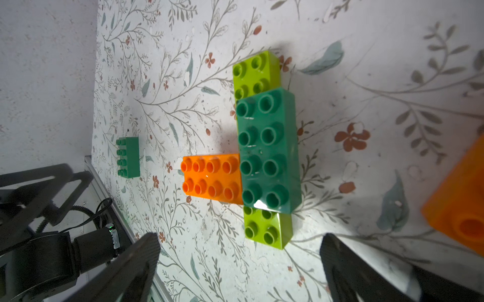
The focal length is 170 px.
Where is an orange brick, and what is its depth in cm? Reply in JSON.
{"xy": [212, 177], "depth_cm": 13.5}
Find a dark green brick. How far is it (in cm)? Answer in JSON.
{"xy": [266, 149], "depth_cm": 10.4}
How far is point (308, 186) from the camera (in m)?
0.122
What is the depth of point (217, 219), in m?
0.181
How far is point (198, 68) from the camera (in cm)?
18.8
